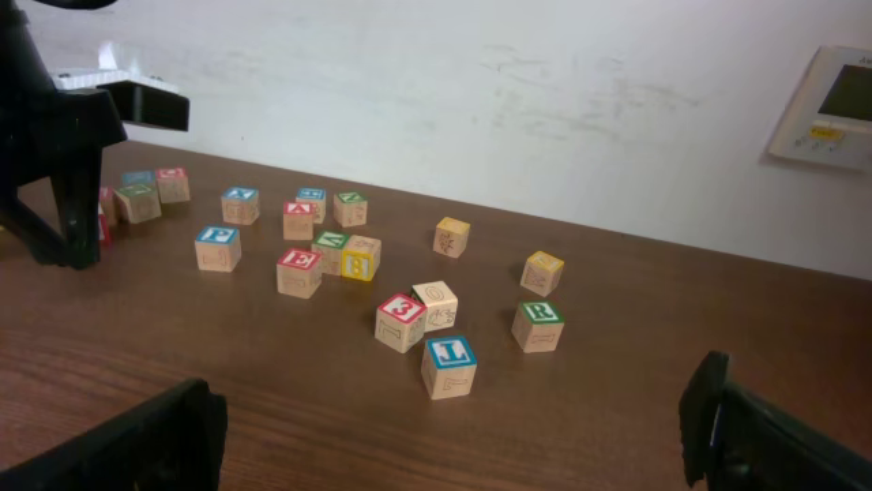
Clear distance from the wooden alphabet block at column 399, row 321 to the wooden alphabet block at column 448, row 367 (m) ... 0.023
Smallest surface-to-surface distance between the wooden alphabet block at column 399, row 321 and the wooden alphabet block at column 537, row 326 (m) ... 0.082
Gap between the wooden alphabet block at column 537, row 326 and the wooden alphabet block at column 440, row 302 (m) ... 0.050
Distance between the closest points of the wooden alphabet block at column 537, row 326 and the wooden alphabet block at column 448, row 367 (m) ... 0.067
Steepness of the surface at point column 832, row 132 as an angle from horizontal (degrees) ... 88
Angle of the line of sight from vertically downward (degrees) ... 61
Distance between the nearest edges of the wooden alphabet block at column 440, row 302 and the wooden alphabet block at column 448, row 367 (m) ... 0.039
